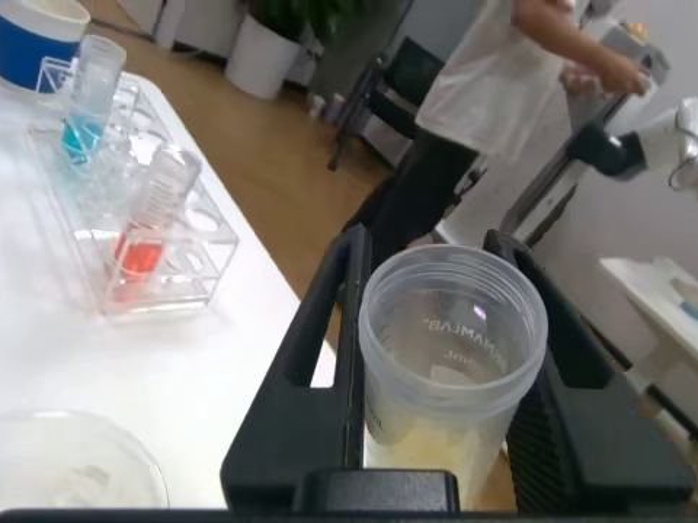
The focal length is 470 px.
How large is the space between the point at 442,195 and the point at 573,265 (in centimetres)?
192.4

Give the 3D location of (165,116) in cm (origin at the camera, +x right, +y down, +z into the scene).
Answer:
(-23.1, -18.3, 62.0)

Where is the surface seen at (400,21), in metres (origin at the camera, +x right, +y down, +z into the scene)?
(0.336, -1.544, 3.015)

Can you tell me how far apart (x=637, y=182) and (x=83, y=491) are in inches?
122.85

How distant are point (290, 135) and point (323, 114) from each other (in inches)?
26.21

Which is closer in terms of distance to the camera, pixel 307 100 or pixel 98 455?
pixel 98 455

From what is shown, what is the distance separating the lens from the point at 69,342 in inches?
12.55

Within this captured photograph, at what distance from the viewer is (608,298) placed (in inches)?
111.70

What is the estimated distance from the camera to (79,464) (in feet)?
0.87

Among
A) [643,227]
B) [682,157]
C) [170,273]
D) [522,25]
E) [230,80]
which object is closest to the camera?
[170,273]

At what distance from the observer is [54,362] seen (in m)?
0.30

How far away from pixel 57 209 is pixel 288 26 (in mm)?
2792

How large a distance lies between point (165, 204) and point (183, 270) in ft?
0.32

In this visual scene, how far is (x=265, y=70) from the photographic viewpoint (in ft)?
9.60

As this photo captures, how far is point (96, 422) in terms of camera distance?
287 millimetres

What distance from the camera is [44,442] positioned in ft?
0.87

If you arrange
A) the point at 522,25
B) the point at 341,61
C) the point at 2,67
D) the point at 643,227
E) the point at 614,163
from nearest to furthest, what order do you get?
the point at 2,67
the point at 522,25
the point at 614,163
the point at 643,227
the point at 341,61

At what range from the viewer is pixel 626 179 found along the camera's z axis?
66.04 inches

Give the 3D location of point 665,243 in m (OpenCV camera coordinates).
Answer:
(1.856, -0.108, 2.604)

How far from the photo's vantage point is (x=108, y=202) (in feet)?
1.41

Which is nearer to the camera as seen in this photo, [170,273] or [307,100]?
[170,273]

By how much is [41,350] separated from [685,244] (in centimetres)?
307.2

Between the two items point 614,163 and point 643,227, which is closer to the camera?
point 614,163
